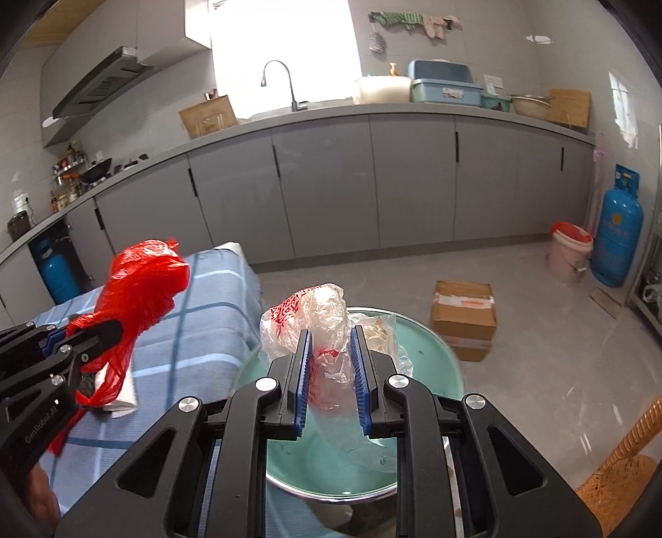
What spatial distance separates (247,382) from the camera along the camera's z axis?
0.762ft

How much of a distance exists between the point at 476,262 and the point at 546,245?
2.130 ft

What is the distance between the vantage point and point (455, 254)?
1.261m

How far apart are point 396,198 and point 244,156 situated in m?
0.717

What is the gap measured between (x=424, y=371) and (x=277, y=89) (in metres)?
1.668

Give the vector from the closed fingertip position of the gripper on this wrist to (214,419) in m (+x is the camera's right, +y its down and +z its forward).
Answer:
(-0.036, 0.009, -0.066)

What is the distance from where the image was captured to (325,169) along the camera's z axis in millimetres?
1051

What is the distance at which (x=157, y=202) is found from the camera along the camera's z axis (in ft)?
3.608

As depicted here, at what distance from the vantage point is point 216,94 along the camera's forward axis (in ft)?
4.013

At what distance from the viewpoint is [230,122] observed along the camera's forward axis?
1288 mm

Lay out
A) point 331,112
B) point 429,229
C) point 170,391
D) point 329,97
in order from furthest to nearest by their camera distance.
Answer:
1. point 329,97
2. point 429,229
3. point 331,112
4. point 170,391

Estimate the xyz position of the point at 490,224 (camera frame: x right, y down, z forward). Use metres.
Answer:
(0.883, -0.258, 1.167)

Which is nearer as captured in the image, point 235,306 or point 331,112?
point 235,306

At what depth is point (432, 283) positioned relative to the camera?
3.608 feet

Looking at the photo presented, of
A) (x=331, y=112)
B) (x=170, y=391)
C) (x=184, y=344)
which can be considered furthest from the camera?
(x=331, y=112)

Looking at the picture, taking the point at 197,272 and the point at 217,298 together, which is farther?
the point at 197,272

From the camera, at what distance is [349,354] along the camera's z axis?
0.356ft

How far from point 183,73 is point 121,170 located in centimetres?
78.6

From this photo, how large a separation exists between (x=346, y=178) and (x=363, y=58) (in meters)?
0.931

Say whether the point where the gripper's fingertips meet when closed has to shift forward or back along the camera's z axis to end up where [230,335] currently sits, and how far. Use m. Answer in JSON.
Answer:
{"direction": "forward", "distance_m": 0.161}

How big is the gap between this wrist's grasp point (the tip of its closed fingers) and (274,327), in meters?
0.033

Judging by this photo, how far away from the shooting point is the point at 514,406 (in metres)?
0.536

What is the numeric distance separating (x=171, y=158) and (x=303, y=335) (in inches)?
50.65

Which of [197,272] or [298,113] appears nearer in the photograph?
[197,272]

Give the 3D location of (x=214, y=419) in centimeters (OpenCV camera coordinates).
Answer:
(-3.4, 4.5, 6.3)

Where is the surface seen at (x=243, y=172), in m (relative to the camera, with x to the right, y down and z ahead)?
(-0.377, -0.445, 1.049)

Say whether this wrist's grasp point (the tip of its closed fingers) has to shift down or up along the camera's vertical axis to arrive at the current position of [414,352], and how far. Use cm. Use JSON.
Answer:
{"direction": "down", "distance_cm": 5.7}
